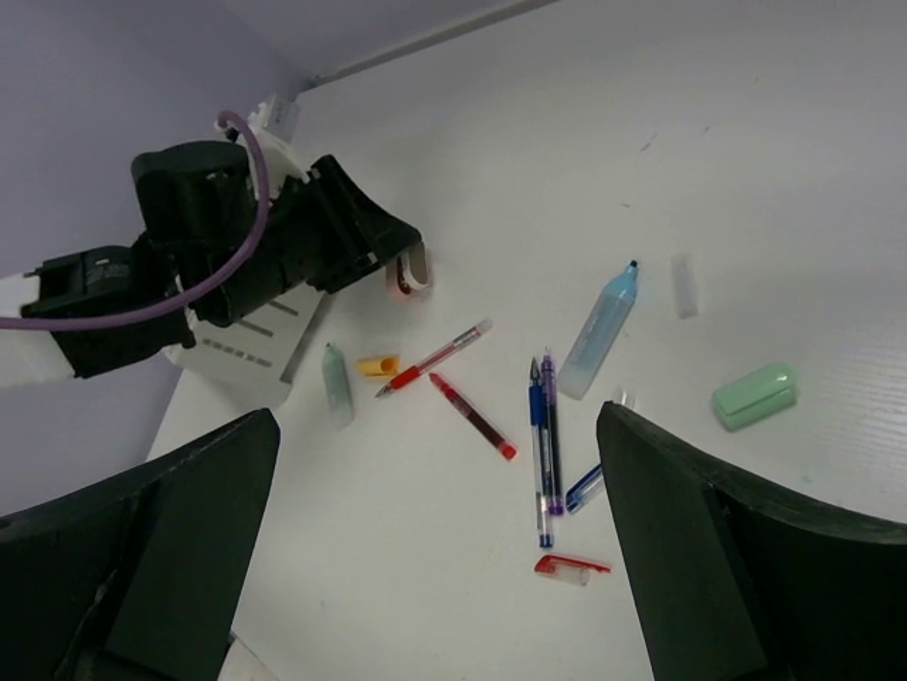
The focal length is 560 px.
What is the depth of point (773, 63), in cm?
38.7
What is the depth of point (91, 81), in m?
0.721
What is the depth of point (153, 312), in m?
0.344
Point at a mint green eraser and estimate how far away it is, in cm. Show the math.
Location: (767, 390)
Opposite edges: (747, 375), (764, 415)
Size in pixels = sqrt((764 - 747)^2 + (415 - 375)^2) = 43 px
Real size ≈ 2.4 cm
Depth = focal length * real size / size in pixels = 560 * 2.4 / 43 = 31.3 cm
